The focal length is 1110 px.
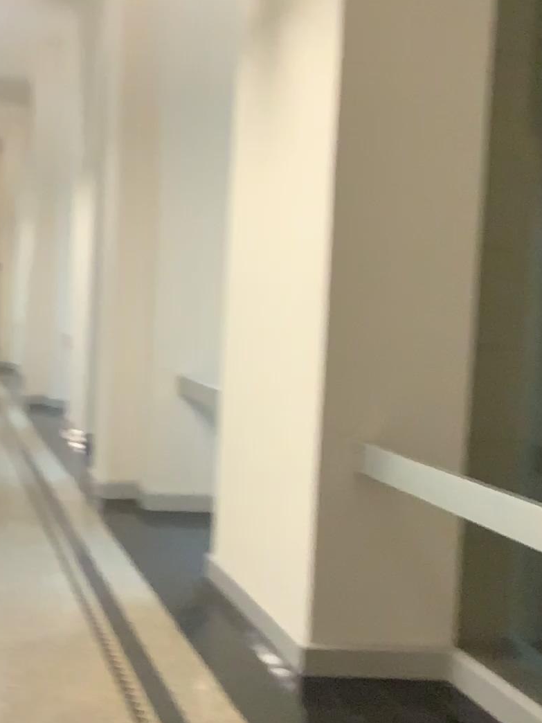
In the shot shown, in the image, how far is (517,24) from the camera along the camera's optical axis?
440 centimetres

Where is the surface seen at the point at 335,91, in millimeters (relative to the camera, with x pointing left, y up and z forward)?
(-255, 1066, 4397)

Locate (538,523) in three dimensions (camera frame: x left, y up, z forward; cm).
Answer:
(-77, -46, 317)

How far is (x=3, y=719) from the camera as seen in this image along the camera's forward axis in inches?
155

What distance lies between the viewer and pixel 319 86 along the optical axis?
14.8 feet

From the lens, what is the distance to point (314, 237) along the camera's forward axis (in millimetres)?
4465

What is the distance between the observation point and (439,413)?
14.6ft

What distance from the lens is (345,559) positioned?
177 inches

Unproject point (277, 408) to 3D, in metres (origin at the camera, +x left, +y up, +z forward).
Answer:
(-0.03, -0.21, 4.94)

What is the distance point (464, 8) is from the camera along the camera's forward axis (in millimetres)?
4371

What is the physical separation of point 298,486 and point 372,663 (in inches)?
30.7

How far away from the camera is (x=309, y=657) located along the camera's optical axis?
180 inches

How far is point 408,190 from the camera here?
4.42 meters
